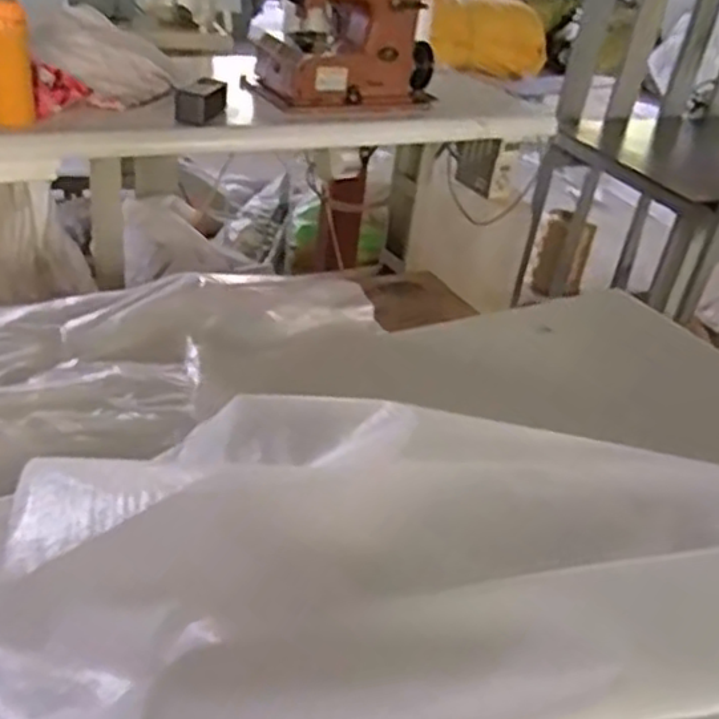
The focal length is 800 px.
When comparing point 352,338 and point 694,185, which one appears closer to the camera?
point 352,338

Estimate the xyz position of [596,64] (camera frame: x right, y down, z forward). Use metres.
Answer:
(0.526, -0.658, 1.875)

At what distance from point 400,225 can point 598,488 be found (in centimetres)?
124.2

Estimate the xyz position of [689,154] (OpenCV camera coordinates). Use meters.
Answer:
(0.805, -0.500, 2.064)

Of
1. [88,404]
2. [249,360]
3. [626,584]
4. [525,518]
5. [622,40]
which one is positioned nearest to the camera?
[626,584]

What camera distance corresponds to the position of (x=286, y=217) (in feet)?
7.52

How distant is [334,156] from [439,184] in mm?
248

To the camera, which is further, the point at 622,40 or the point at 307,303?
the point at 622,40

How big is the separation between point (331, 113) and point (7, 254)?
2.447ft

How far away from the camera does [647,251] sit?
227.4 cm

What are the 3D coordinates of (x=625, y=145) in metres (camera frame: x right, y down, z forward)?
(0.616, -0.497, 1.949)

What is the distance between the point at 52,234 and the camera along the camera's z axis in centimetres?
178.2

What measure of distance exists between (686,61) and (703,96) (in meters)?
0.11

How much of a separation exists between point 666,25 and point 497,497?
1685mm

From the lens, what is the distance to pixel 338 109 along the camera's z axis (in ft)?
4.66

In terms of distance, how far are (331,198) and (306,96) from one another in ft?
1.80

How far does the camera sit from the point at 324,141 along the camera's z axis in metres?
1.44

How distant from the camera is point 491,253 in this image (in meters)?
1.94

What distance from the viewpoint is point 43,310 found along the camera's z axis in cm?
121.6

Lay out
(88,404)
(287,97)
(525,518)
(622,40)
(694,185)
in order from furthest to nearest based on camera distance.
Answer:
(694,185) > (622,40) > (287,97) > (88,404) > (525,518)

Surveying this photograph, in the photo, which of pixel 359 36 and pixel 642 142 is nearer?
pixel 359 36

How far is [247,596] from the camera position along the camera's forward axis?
56.5 centimetres

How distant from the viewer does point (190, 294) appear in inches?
49.09
